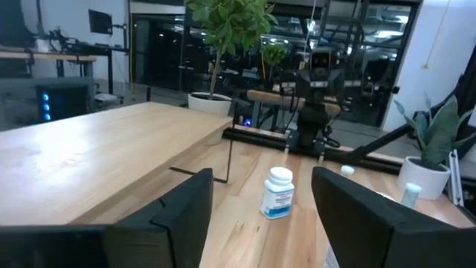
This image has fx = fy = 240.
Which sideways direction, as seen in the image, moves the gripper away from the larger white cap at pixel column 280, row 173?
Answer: Left.
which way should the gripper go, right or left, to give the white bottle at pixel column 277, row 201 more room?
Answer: Left.
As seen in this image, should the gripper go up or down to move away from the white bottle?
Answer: Up.
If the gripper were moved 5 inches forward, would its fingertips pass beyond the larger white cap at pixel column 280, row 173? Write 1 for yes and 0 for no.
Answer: 0
